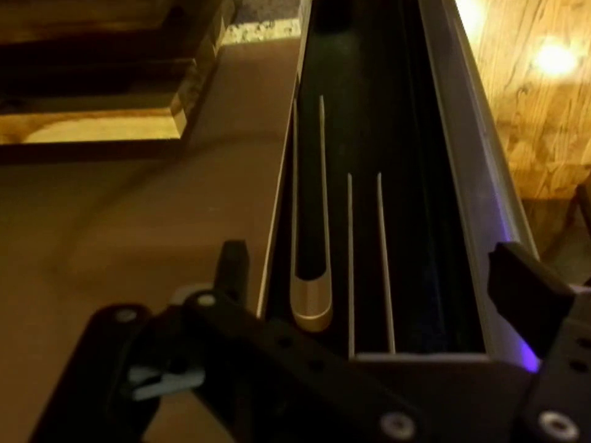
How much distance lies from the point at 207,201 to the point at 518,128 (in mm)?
1843

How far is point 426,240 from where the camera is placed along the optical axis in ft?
1.038

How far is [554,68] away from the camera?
5.369ft

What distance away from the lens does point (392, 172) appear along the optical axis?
35.9 cm

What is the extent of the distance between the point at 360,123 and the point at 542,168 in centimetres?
192.0

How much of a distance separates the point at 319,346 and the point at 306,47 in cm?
47.9

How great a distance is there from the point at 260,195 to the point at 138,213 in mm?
89

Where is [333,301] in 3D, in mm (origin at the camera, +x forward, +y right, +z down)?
(281, 23, 50)

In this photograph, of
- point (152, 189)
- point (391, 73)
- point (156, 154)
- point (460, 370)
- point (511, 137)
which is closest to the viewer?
point (460, 370)

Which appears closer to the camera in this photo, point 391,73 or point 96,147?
point 96,147

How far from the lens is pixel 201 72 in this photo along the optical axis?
35.3cm

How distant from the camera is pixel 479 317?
27.4cm

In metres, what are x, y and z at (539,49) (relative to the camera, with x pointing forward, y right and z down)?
(1.585, 0.845, -0.597)

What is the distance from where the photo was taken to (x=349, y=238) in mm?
305

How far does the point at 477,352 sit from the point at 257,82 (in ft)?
0.999

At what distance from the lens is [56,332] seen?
0.874ft

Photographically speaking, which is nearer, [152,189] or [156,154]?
[152,189]

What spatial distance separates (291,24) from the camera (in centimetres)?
47.7

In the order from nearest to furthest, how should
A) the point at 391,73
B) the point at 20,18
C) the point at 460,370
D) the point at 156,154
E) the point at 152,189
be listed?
the point at 460,370 < the point at 20,18 < the point at 152,189 < the point at 156,154 < the point at 391,73

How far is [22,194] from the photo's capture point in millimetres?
352

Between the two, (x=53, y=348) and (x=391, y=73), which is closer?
(x=53, y=348)

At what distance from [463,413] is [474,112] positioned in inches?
14.52

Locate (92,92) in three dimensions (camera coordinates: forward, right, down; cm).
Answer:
(31.7, -14.4, -9.1)
